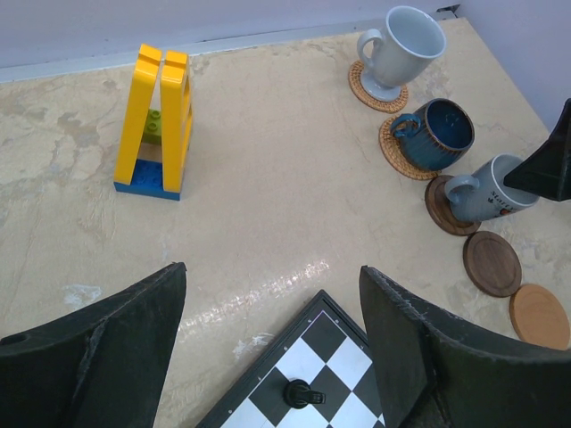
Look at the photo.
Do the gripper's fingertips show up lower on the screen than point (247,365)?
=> Nope.
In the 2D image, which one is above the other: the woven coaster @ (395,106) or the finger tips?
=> The woven coaster @ (395,106).
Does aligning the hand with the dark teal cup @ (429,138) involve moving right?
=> Yep.
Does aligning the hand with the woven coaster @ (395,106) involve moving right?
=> Yep.
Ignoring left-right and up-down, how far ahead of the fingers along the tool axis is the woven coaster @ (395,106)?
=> 38.3 centimeters.
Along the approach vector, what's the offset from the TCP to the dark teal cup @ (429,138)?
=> 27.3 centimeters.
